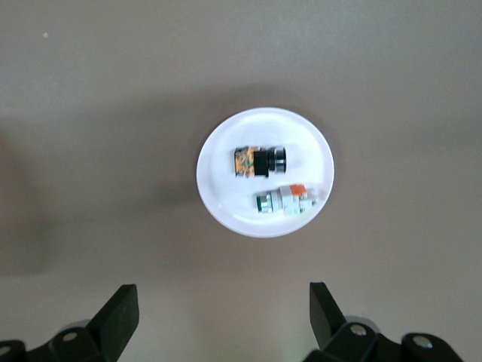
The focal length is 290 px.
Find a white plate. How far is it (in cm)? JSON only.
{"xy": [228, 195], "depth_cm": 42.0}
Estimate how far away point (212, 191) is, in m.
0.414
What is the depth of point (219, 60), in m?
0.359
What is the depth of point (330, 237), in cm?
45.0
